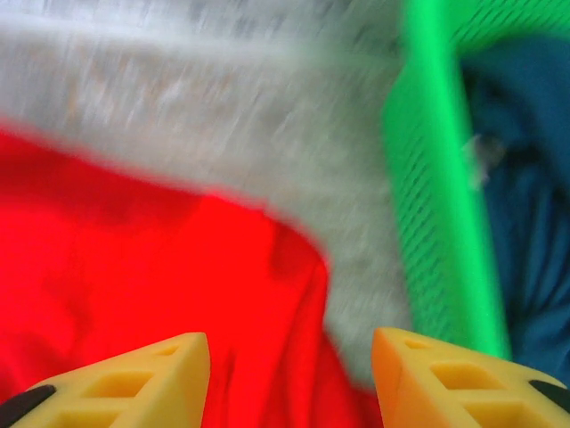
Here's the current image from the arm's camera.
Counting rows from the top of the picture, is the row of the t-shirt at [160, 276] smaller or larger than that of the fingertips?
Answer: Smaller.
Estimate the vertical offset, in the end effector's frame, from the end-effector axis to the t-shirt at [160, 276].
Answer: Down by 39 mm.
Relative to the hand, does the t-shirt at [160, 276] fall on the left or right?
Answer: Left.
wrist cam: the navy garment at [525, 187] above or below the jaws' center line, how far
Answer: Up by 11 mm.
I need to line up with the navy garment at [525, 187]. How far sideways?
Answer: Right by 119 mm.
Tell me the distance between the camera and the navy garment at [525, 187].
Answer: 172 mm.
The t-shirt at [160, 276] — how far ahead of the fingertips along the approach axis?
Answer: 87 mm.
